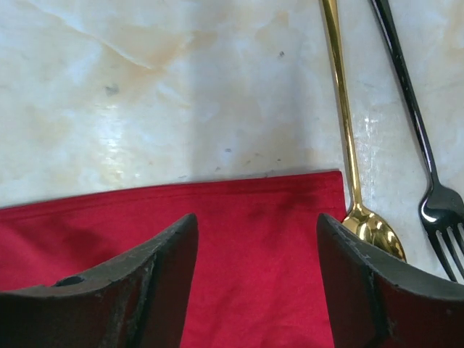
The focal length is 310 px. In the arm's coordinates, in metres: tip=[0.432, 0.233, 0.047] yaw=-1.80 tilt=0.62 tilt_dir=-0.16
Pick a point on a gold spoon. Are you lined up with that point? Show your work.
Gold spoon: pixel (362, 221)
Where the gripper would land, going straight down: (260, 201)
Error right in the picture ≈ 0.056 m
Error up in the picture ≈ -0.010 m
Picture right, in the arm's axes = (cos(yaw), sin(yaw)) = (cos(-1.80), sin(-1.80)) = (-0.227, -0.974)
Picture up, in the arm's axes = (-sin(yaw), cos(yaw)) = (0.974, -0.227)
Move = error right · picture right + error up · picture up = 0.056 · (-0.227, -0.974) + (-0.010) · (0.974, -0.227) = (-0.022, -0.052) m
Target = tip + move = (0.432, 0.233) + (-0.022, -0.052) = (0.410, 0.181) m
Distance to move = √((-0.022)² + (-0.052)²) = 0.056 m
Lined up (within 0.02 m)? 0.056 ≥ 0.02, so no
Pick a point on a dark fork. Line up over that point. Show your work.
Dark fork: pixel (443, 214)
Where the gripper would land, going straight down: (260, 201)
Error right in the picture ≈ 0.100 m
Error up in the picture ≈ -0.004 m
Picture right, in the arm's axes = (cos(yaw), sin(yaw)) = (cos(-1.80), sin(-1.80)) = (-0.227, -0.974)
Picture up, in the arm's axes = (-sin(yaw), cos(yaw)) = (0.974, -0.227)
Move = error right · picture right + error up · picture up = 0.100 · (-0.227, -0.974) + (-0.004) · (0.974, -0.227) = (-0.027, -0.096) m
Target = tip + move = (0.432, 0.233) + (-0.027, -0.096) = (0.405, 0.137) m
Distance to move = √((-0.027)² + (-0.096)²) = 0.100 m
Lined up to begin with (within 0.02 m)? 0.100 ≥ 0.02, so no
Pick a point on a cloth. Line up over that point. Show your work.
Cloth: pixel (29, 244)
Where the gripper would land, going straight down: (260, 201)
Error right in the picture ≈ -0.139 m
Error up in the picture ≈ -0.031 m
Picture right, in the arm's axes = (cos(yaw), sin(yaw)) = (cos(-1.80), sin(-1.80)) = (-0.227, -0.974)
Picture up, in the arm's axes = (-sin(yaw), cos(yaw)) = (0.974, -0.227)
Move = error right · picture right + error up · picture up = -0.139 · (-0.227, -0.974) + (-0.031) · (0.974, -0.227) = (0.001, 0.142) m
Target = tip + move = (0.432, 0.233) + (0.001, 0.142) = (0.433, 0.375) m
Distance to move = √(0.001² + 0.142²) = 0.142 m
Lined up to begin with (within 0.02 m)? 0.142 ≥ 0.02, so no
